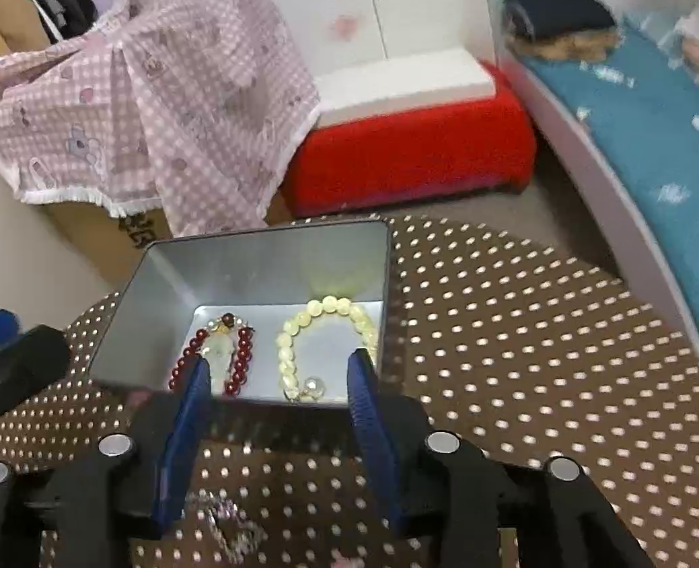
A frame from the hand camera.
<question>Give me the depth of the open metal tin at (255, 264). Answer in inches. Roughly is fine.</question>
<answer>Approximately 9 inches</answer>
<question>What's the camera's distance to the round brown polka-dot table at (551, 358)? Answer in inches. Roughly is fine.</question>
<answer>Approximately 8 inches</answer>
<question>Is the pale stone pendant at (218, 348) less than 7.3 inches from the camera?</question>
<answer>No</answer>
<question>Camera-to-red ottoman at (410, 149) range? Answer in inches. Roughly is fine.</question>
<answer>Approximately 45 inches</answer>
